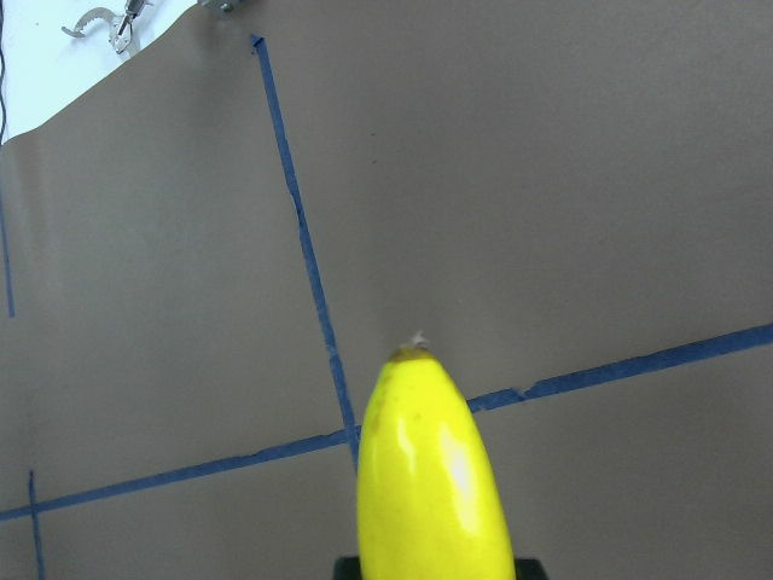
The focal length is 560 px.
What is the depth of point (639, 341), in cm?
31.9
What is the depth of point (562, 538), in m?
0.33
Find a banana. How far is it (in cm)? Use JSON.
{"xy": [430, 516], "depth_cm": 12.9}
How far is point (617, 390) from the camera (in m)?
0.32
